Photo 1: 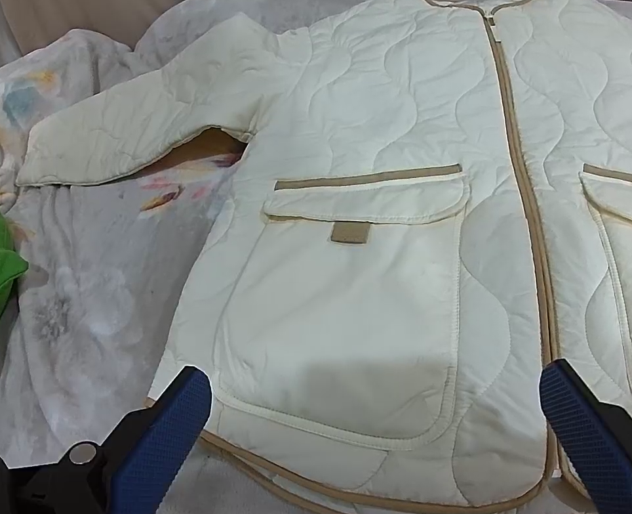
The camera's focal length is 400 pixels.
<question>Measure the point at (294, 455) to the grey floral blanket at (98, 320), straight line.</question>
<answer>9 inches.</answer>
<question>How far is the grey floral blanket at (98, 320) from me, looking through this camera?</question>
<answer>13 inches.</answer>
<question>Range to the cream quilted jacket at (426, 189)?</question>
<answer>12 inches.</answer>
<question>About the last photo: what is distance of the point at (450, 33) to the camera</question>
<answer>15 inches.</answer>
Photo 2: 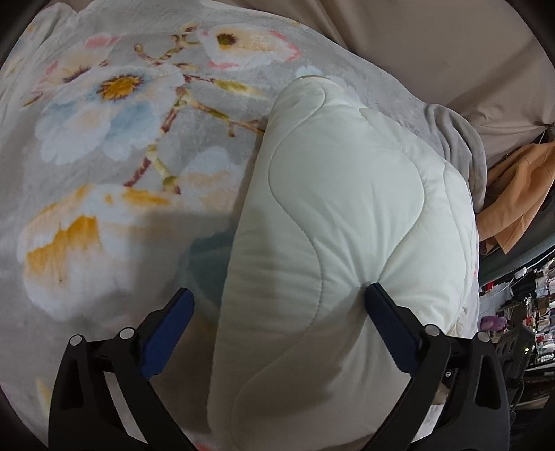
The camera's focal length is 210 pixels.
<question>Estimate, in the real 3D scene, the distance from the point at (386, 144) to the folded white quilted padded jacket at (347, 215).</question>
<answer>3 inches.</answer>
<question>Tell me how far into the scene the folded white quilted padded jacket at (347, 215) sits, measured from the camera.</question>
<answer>4 inches.</answer>
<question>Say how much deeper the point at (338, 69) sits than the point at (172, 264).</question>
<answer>6 inches.</answer>
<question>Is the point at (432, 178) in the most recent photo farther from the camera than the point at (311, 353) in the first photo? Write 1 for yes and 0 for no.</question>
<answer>0</answer>
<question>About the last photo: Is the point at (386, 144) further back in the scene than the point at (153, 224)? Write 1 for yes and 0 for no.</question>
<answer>0</answer>
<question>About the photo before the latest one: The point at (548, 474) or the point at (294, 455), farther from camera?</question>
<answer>The point at (294, 455).</answer>
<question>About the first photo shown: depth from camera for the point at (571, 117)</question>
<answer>12 inches.</answer>
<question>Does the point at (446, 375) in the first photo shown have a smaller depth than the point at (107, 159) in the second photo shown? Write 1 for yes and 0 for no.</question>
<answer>0</answer>
